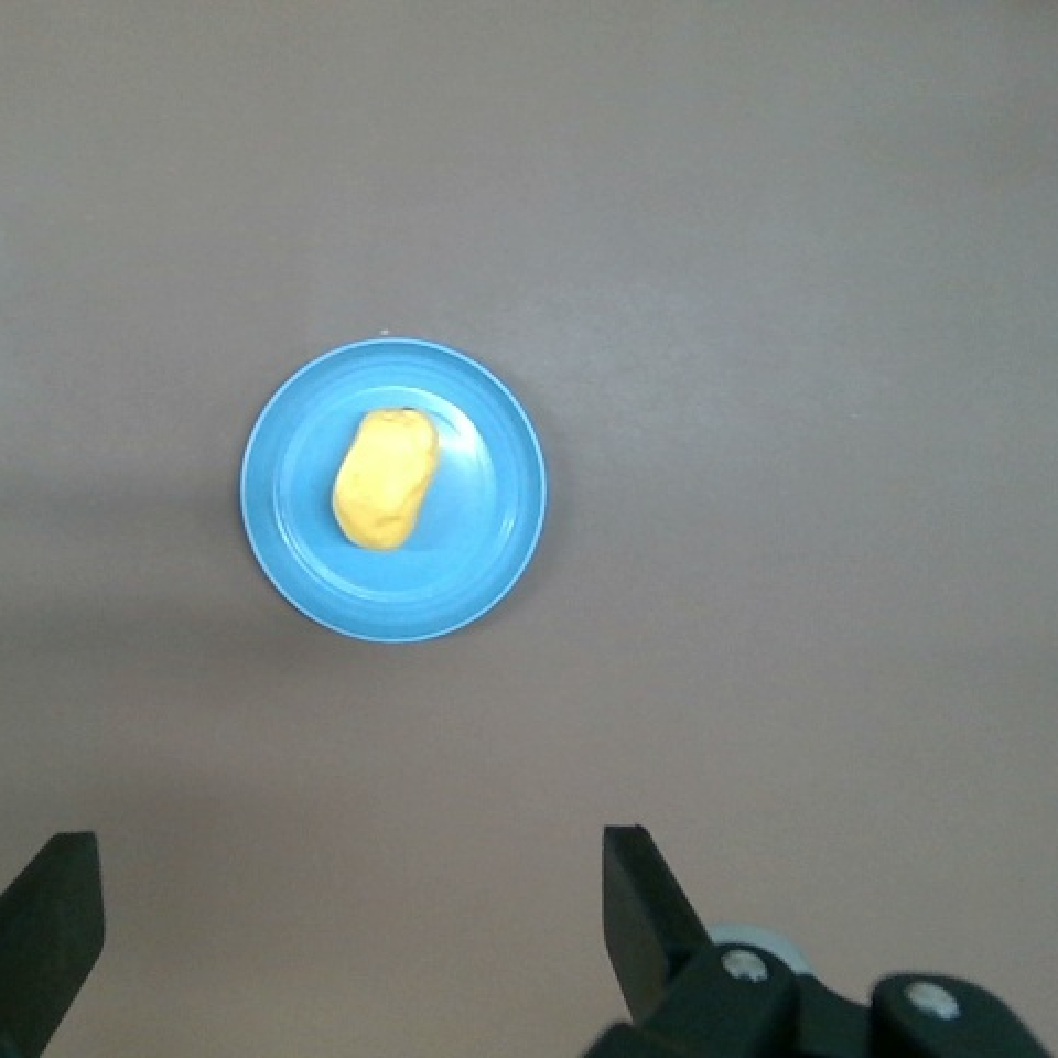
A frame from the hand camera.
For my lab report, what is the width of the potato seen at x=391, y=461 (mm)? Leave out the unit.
56
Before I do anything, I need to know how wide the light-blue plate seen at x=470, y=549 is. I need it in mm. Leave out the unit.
198
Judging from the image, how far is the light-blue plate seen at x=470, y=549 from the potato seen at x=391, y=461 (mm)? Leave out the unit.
89
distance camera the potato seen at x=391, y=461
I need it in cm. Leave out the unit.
52.3
